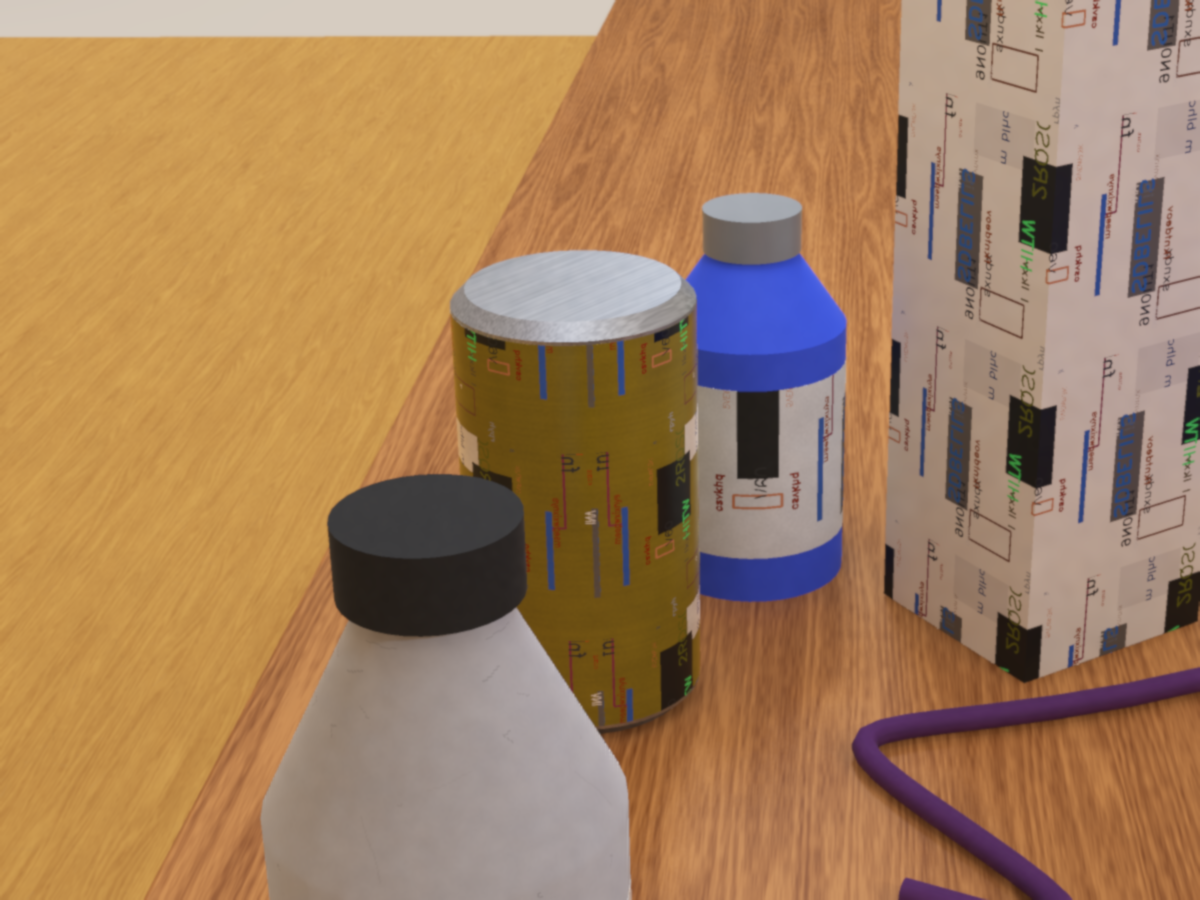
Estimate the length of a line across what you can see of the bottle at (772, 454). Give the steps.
True span: about 12.5 cm
Edge pixels: (761, 193), (779, 599)
Span in the image = sqrt((779 - 761)^2 + (599 - 193)^2) = 406 px
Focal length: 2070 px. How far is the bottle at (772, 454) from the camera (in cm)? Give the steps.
Depth = focal length * true span / span in the image = 2070 * 12.5 / 406 = 63.7 cm
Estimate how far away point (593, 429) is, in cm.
53.3
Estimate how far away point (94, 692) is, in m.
2.151
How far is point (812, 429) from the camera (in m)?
0.625
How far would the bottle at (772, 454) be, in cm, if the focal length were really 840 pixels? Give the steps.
Depth = focal length * true span / span in the image = 840 * 12.5 / 406 = 25.9 cm
